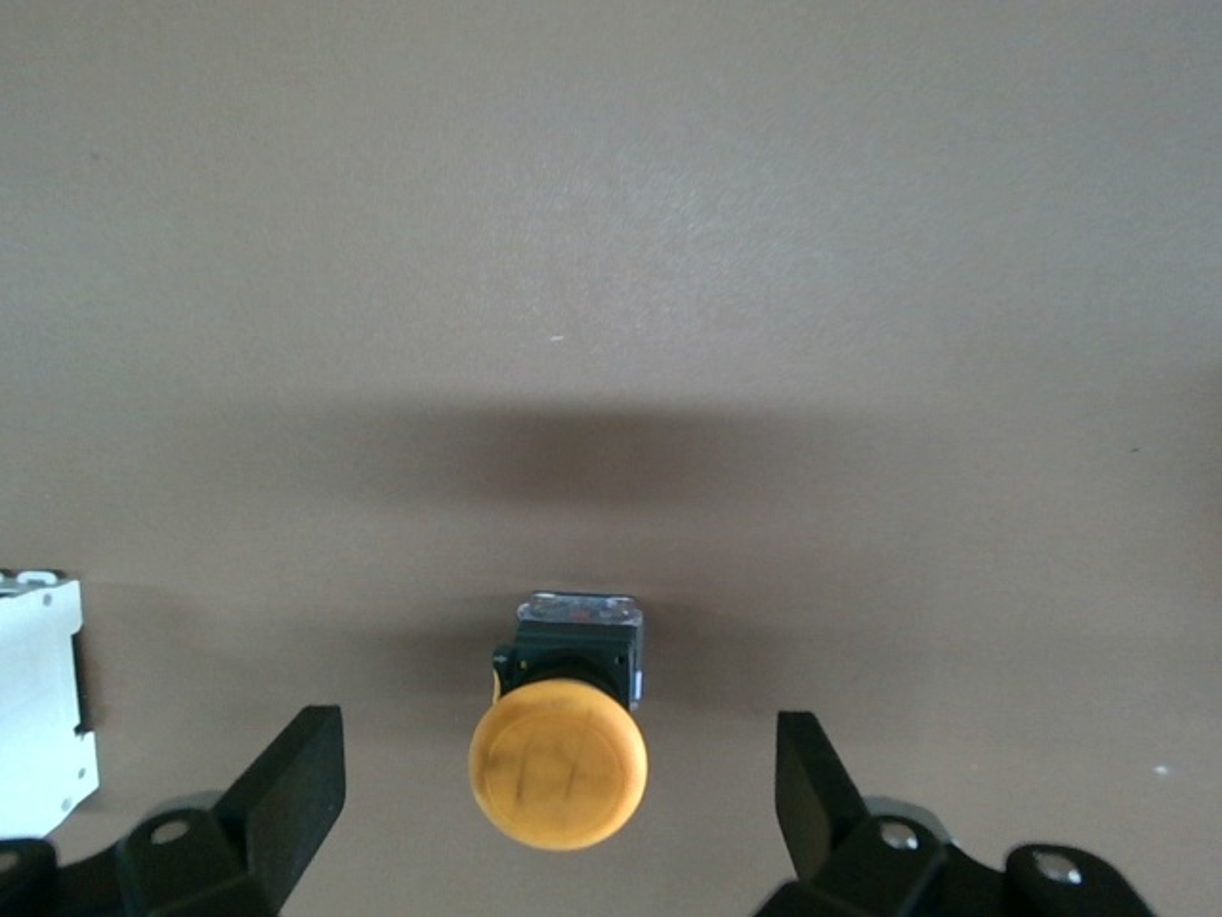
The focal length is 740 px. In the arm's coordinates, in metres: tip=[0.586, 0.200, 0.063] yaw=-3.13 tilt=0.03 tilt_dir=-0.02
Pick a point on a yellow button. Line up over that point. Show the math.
Yellow button: at (558, 749)
Spot straight below the gripper: (567, 730)
Offset right in the picture ≈ -0.001 m
Offset up in the picture ≈ 0.000 m
Picture right, in the arm's axes = (cos(yaw), sin(yaw)) = (cos(-3.13), sin(-3.13)) = (-1.000, -0.012)
Picture up, in the arm's axes = (-sin(yaw), cos(yaw)) = (0.012, -1.000)
Move = offset right × picture right + offset up × picture up = -0.001 × (-1.000, -0.012) + 0.000 × (0.012, -1.000) = (0.001, 0.000) m
Target = tip + move = (0.586, 0.200) + (0.001, 0.000) = (0.587, 0.200) m
Length of the move = √(0.001² + 0.000²) = 0.001 m
Lined up before moving (within 0.02 m)? 0.001 < 0.02, so yes
